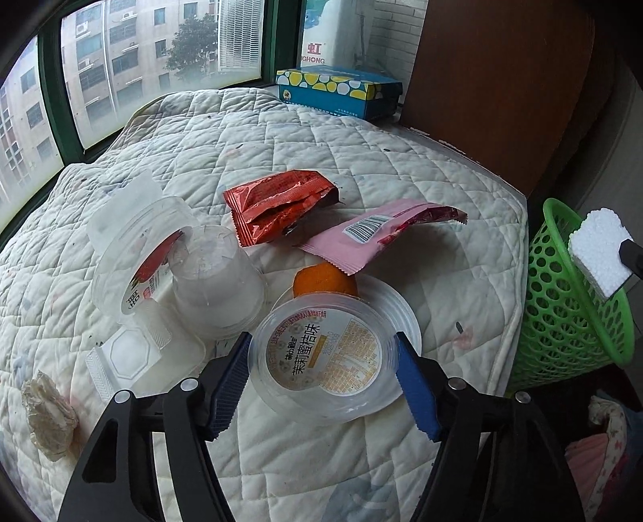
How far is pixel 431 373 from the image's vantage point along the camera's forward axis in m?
0.080

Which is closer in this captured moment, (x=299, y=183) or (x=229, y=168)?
(x=299, y=183)

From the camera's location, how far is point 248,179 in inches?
10.10

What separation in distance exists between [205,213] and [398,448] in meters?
0.255

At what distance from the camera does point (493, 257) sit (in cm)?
21.7

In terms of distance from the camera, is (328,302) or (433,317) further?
(433,317)

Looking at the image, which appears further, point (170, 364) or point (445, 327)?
point (445, 327)

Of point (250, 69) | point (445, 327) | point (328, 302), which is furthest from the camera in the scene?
point (250, 69)

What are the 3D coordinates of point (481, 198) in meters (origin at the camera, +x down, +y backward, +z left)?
(-0.105, -0.282, -0.225)

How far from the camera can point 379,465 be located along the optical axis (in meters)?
0.112

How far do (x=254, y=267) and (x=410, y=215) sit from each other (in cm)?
11.9

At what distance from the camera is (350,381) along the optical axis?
0.111m

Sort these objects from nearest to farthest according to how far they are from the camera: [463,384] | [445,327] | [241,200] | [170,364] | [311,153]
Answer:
[463,384], [170,364], [445,327], [241,200], [311,153]

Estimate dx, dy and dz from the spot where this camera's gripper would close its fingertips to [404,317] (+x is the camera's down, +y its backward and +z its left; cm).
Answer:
(-0.6, -2.3, -5.5)

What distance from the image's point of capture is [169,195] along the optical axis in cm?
23.7

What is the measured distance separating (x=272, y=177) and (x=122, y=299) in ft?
0.534

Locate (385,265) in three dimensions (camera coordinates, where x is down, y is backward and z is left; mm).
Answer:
(-7, -200, -54)

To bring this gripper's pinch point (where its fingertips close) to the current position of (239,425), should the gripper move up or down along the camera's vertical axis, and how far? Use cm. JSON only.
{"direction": "down", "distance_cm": 5.7}

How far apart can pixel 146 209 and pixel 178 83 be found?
0.604 m

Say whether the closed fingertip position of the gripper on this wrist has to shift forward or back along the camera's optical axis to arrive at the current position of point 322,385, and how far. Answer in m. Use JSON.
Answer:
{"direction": "back", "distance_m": 0.019}

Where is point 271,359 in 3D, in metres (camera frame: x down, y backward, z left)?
(0.041, -0.110, 0.023)

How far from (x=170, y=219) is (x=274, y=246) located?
0.095 m

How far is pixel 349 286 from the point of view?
14.7 centimetres

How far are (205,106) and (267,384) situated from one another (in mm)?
541

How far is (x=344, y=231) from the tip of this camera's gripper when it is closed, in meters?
0.080

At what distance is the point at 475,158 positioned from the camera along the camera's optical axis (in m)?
0.367

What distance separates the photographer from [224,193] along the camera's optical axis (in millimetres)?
213
